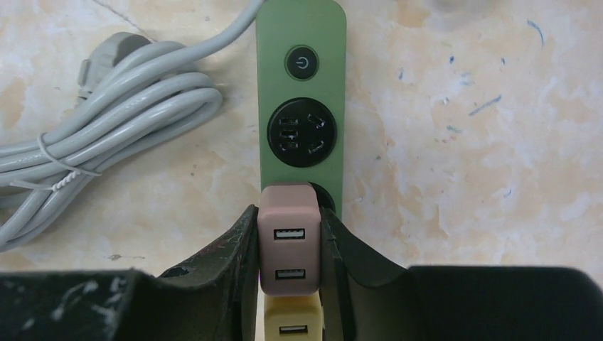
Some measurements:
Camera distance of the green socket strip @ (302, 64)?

15.3 cm

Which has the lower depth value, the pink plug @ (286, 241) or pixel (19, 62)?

The pink plug @ (286, 241)

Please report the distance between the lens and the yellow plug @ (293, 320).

13.0 cm

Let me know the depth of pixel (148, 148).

18.5 cm

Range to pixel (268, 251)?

12.2 cm

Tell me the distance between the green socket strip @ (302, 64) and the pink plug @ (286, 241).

8.8 cm

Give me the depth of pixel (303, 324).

13.1 cm

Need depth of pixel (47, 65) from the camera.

17.0 cm

